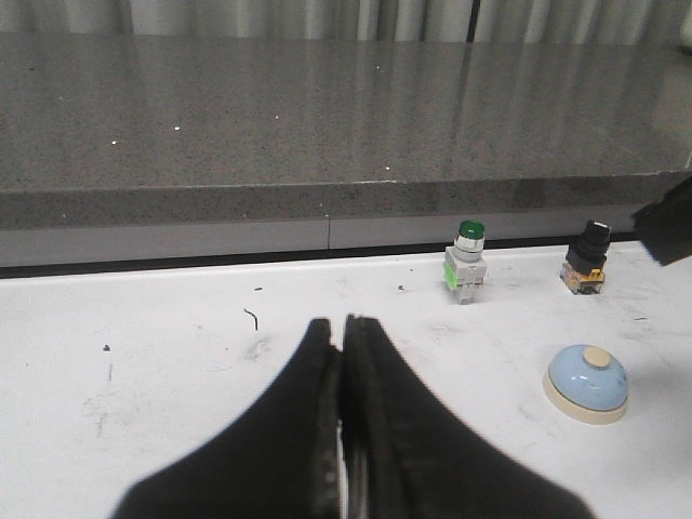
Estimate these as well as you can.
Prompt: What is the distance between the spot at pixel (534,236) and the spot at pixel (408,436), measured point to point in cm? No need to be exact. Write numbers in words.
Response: sixty centimetres

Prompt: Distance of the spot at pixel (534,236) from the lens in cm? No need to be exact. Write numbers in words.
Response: sixty-three centimetres

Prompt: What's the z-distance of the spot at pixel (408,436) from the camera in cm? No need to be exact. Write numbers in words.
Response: seven centimetres

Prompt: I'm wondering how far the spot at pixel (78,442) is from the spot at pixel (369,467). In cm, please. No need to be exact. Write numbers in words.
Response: thirty-seven centimetres

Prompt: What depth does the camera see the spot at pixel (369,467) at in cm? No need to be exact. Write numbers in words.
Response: eight centimetres

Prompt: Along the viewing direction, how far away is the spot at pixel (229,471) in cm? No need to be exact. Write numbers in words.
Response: six centimetres

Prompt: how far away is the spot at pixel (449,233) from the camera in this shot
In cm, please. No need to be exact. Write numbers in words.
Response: sixty centimetres

